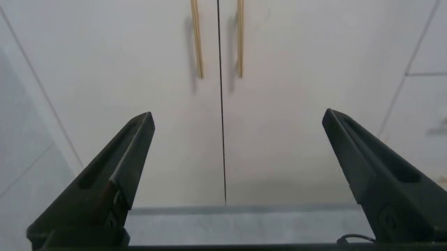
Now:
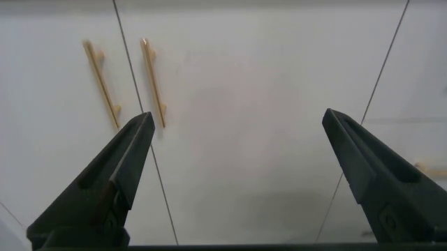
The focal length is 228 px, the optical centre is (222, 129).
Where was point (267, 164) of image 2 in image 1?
[318, 117]
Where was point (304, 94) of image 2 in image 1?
[358, 49]
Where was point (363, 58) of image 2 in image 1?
[410, 15]
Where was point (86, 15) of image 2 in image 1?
out of view
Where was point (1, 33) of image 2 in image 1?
out of view
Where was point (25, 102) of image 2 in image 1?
[125, 57]
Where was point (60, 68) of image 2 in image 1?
[162, 25]
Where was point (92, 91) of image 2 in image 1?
[184, 47]
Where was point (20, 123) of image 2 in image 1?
[116, 78]
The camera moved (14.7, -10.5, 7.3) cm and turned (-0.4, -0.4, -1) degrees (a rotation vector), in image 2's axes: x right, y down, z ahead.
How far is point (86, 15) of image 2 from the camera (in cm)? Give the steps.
Match in image 1: out of view, so can't triangulate
Depth ≈ 30.6 cm
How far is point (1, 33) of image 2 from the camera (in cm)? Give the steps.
Match in image 1: out of view, so can't triangulate
Depth ≈ 31.6 cm
